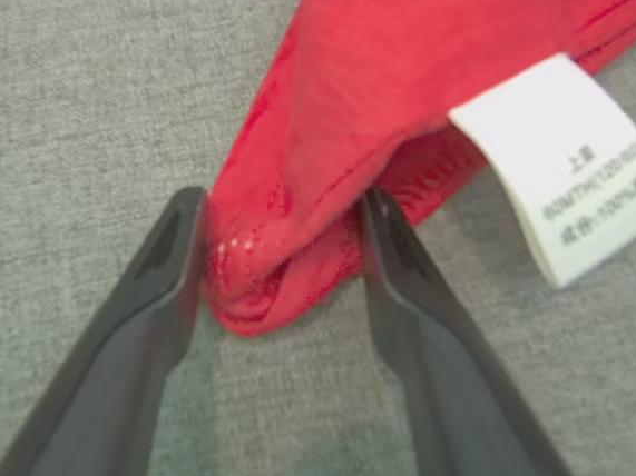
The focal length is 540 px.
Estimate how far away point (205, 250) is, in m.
0.095
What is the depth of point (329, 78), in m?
0.093
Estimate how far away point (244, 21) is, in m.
0.125
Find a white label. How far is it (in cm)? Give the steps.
Position in the image: (564, 167)
Opposite edges: (516, 75), (620, 249)
Size in pixels = √((620 - 516)² + (249 - 75)²) = 203 px
Actual size ≈ 3.2 cm
Depth = focal length · actual size / size in pixels = 540 · 3.2 / 203 = 8.5 cm
